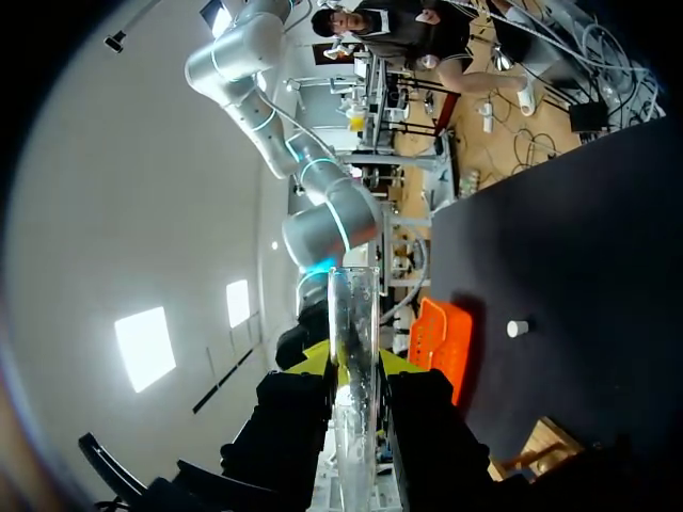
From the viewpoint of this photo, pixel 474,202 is 0.4 m away.
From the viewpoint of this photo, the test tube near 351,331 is 0.1 m away.
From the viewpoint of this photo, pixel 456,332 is 0.4 m away.
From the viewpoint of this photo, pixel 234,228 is 2.9 m away.
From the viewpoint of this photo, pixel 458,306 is 0.5 m away.
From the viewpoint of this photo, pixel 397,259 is 3.9 m away.
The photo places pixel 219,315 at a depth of 2.5 m.
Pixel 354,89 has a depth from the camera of 3.7 m.
